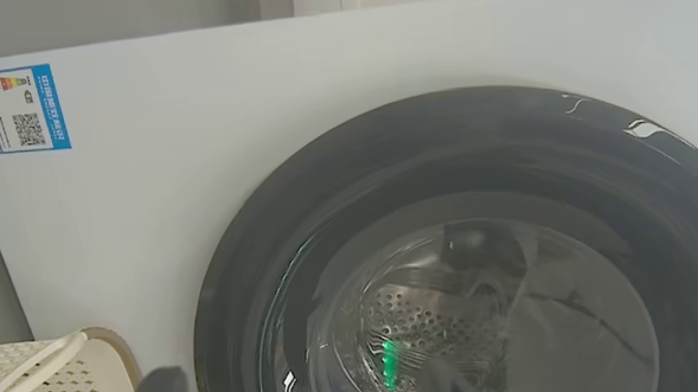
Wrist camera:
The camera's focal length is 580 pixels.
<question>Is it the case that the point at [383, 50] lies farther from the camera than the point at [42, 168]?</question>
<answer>No</answer>
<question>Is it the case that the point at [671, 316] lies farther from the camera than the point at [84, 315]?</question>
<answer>No</answer>
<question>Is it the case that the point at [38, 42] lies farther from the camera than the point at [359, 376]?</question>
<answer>Yes</answer>
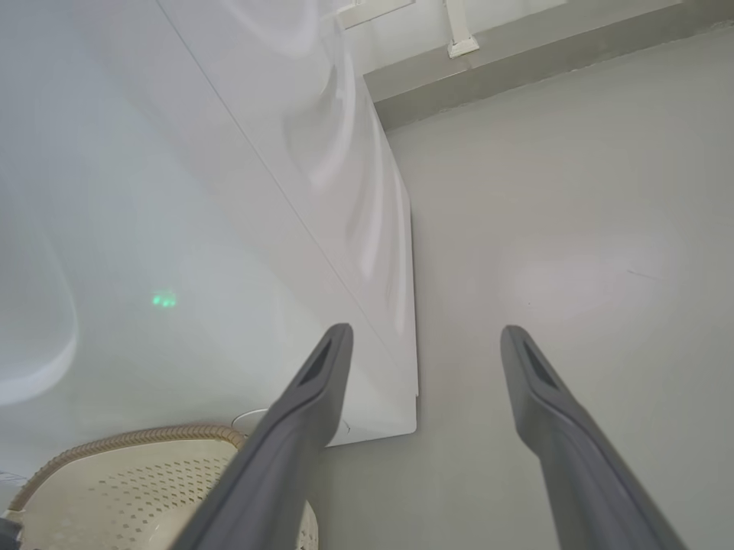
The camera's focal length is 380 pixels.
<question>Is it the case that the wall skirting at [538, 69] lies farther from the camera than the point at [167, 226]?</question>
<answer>Yes</answer>
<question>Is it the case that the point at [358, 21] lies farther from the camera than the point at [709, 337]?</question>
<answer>Yes</answer>
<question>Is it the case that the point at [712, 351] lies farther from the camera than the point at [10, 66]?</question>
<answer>Yes</answer>
